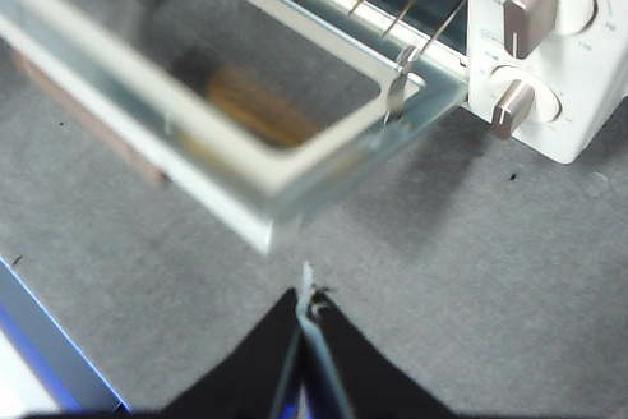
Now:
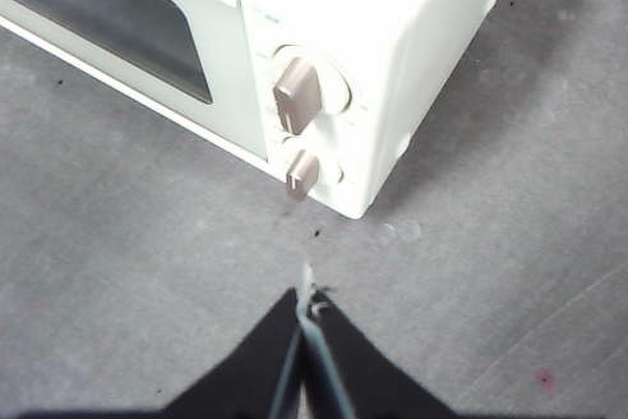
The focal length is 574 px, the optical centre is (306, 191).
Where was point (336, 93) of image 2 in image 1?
[576, 9]
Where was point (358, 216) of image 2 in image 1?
[567, 160]
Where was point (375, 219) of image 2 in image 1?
[584, 166]
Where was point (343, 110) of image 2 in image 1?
[582, 30]
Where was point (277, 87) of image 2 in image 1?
[510, 0]
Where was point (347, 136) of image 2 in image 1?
[579, 62]
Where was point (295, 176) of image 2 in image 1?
[506, 109]
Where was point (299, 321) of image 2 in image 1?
on the gripper
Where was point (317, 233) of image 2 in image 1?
[513, 176]
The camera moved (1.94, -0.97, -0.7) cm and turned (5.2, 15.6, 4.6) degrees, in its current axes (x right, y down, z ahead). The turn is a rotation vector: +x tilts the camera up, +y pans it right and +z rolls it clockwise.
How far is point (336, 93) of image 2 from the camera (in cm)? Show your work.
Same point in image 1: (576, 9)
Lens distortion: small
Without the rotation = (576, 9) rotated by (-5.2, -15.6, -4.6) degrees = (388, 64)
Disparity in x = 388 - 336 = 52 px
Pixels from centre = 388 - 306 = 82 px
Depth = (focal length · move right - pixels from centre · move ahead) / disparity = (574 · 1.94 - 82 · (-0.7)) / 52 = (1113.56 - (-57.4)) / 52 = 1170.96 / 52 = 22.5 cm
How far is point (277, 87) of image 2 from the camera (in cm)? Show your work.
Same point in image 1: (510, 0)
Lens distortion: small
Without the rotation = (510, 0) rotated by (-5.2, -15.6, -4.6) degrees = (330, 56)
Disparity in x = 330 - 277 = 53 px
Pixels from centre = 330 - 306 = 24 px
Depth = (focal length · move right - pixels from centre · move ahead) / disparity = (574 · 1.94 - 24 · (-0.7)) / 53 = (1113.56 - (-16.8)) / 53 = 1130.36 / 53 = 21.3 cm
